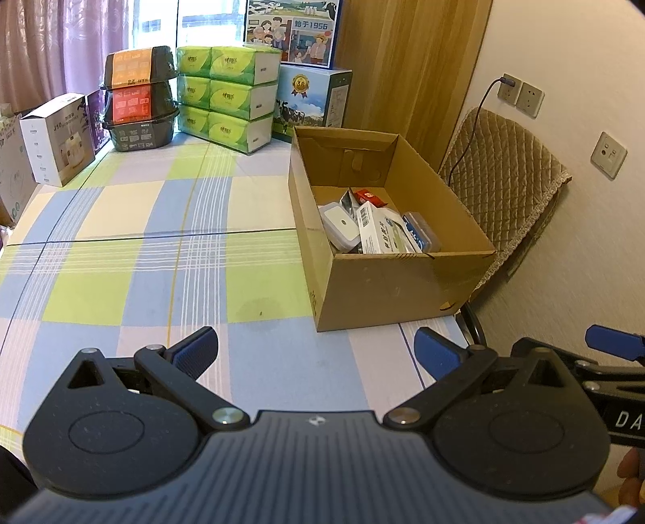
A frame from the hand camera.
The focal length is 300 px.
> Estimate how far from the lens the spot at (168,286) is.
about 38.0 cm
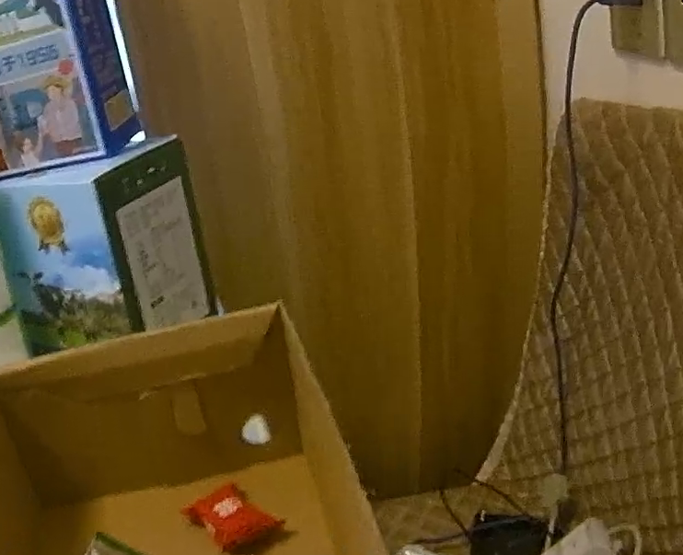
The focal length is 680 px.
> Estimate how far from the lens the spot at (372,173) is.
about 81.4 cm
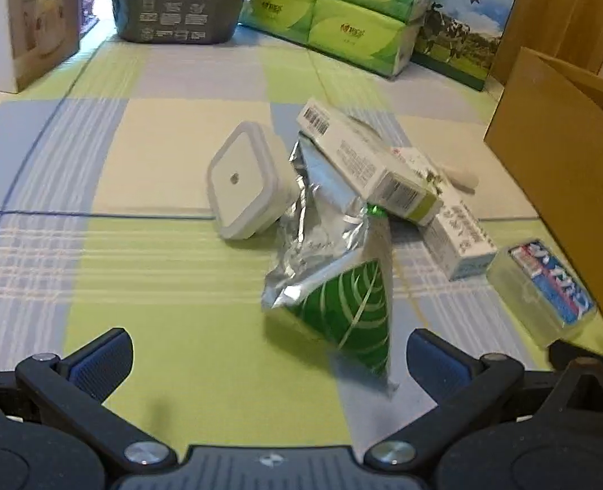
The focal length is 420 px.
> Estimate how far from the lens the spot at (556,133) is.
about 34.5 cm
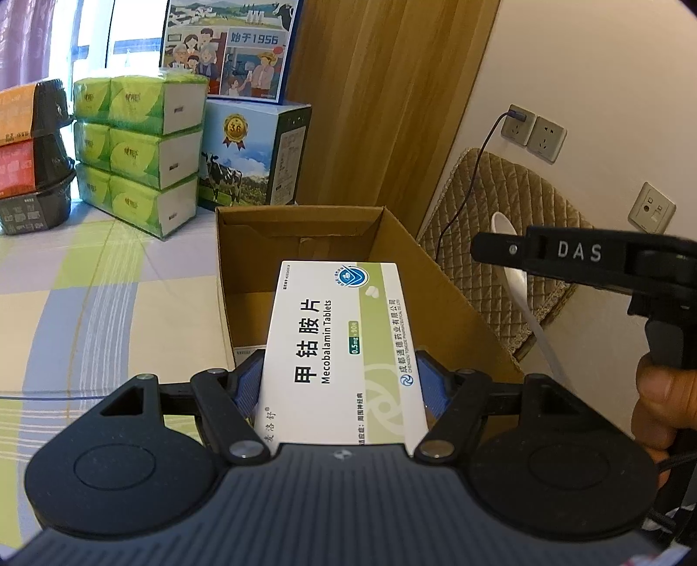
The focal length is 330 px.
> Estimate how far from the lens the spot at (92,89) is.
about 33.8 cm
